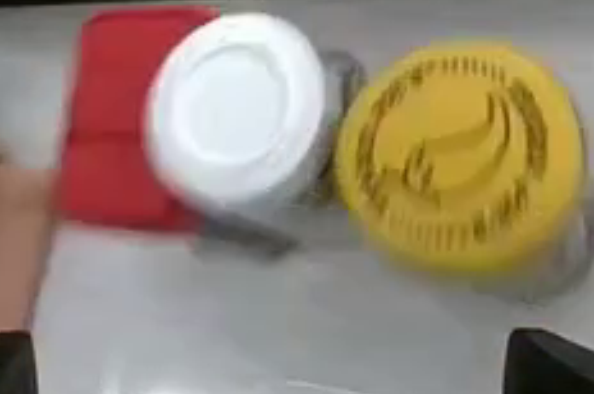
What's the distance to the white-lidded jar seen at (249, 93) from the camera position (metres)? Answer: Roughly 0.195 metres.
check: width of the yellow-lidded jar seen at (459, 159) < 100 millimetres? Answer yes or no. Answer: Yes.
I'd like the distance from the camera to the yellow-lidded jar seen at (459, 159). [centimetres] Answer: Close to 16.7 centimetres.
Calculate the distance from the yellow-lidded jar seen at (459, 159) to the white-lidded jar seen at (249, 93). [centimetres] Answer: It comes to 5.2 centimetres.
